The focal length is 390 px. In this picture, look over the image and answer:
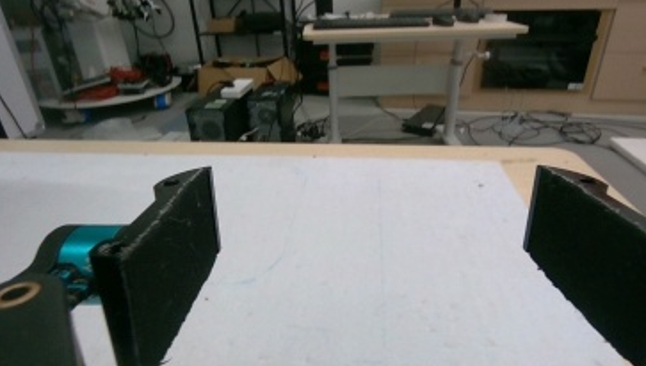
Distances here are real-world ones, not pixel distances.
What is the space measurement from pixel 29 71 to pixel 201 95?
3.445 feet

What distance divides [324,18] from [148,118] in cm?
163.5

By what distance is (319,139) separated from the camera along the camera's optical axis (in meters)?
2.18

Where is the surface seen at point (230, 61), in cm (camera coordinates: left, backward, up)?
(68.9, -287.4, 91.2)

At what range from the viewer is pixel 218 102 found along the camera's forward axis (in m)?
1.67

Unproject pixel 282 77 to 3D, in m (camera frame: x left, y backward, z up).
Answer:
(0.286, -2.704, 0.746)

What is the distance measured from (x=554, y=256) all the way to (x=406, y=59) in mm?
2526

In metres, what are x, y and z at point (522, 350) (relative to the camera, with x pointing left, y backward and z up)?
(-0.106, -0.205, -0.090)

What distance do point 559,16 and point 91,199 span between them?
8.899ft

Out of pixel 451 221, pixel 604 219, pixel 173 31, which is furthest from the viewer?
pixel 173 31

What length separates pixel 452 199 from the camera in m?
0.34

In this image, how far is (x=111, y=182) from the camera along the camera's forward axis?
0.40 meters

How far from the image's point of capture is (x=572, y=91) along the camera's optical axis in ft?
7.89

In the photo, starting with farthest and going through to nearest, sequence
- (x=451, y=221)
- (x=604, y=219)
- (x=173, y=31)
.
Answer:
(x=173, y=31), (x=451, y=221), (x=604, y=219)

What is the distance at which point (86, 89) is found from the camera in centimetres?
271.0

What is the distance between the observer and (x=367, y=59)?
2.60 metres

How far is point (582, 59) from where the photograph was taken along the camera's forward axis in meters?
2.34

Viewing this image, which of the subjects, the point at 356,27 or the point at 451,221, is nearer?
the point at 451,221

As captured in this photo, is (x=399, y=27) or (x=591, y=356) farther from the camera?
(x=399, y=27)

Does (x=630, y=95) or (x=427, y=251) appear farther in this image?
(x=630, y=95)

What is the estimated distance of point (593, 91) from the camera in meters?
2.38

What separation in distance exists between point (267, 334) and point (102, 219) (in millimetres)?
204

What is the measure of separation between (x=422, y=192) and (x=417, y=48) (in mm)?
2266
